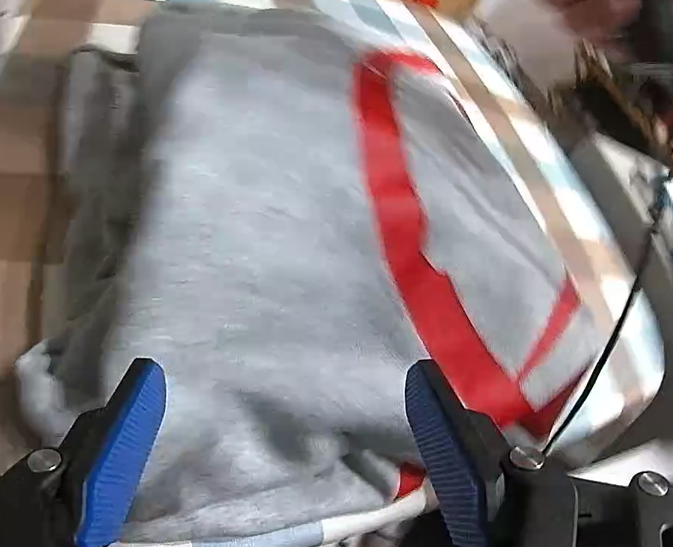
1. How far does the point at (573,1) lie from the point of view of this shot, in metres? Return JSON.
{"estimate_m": 0.186}
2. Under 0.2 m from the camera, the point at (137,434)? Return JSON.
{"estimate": true}
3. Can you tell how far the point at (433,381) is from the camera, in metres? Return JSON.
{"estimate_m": 0.114}
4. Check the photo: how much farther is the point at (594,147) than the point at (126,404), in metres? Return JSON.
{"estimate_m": 0.520}
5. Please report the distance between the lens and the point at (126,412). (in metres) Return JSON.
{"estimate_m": 0.097}
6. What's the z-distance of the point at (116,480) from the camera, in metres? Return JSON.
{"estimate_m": 0.086}
